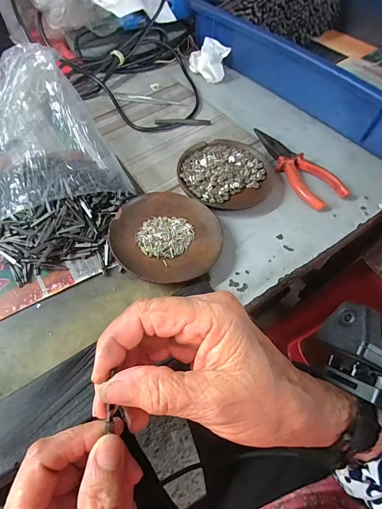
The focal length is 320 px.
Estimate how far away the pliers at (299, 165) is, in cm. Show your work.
Opposite edges: (253, 129), (348, 195)
Real size parallel to the image plane ≈ 14.7 cm
Size in pixels = √((348 - 253)² + (195 - 129)²) = 116 px
Distance = focal length × real size / size in pixels = 320 × 14.7 / 116 = 40.6 cm
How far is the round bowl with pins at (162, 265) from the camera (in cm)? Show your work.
Opposite edges: (108, 237), (223, 237)
Real size parallel to the image plane ≈ 12.2 cm
Size in pixels = 223 - 108 = 115 px
Distance = focal length × real size / size in pixels = 320 × 12.2 / 115 = 33.9 cm
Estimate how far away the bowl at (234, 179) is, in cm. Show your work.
Opposite edges: (177, 176), (279, 176)
Real size parallel to the image plane ≈ 12.6 cm
Size in pixels = 279 - 177 = 102 px
Distance = focal length × real size / size in pixels = 320 × 12.6 / 102 = 39.5 cm
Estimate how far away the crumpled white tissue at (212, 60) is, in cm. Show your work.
Opposite edges: (228, 46), (207, 82)
Real size parallel to the image plane ≈ 6.6 cm
Size in pixels = √((228 - 207)² + (82 - 46)²) = 42 px
Distance = focal length × real size / size in pixels = 320 × 6.6 / 42 = 50.3 cm
